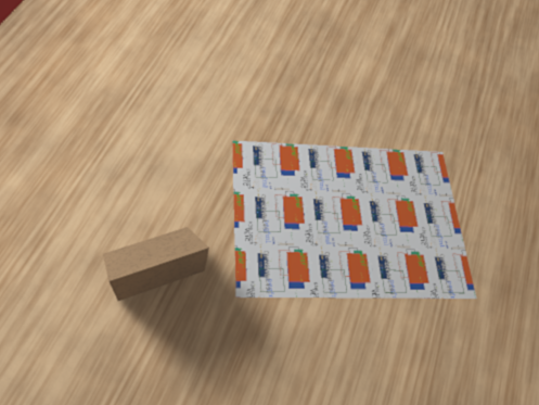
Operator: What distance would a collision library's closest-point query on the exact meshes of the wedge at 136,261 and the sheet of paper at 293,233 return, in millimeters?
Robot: 35 mm.
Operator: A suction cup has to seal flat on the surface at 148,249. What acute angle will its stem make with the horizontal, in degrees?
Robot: 38 deg.
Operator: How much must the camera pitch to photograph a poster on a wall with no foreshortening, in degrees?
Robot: 61 deg.
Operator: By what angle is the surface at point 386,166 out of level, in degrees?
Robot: 0 deg.
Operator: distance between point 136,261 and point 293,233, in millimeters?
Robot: 196 mm.
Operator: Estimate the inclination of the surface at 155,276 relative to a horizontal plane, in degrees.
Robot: 90 deg.
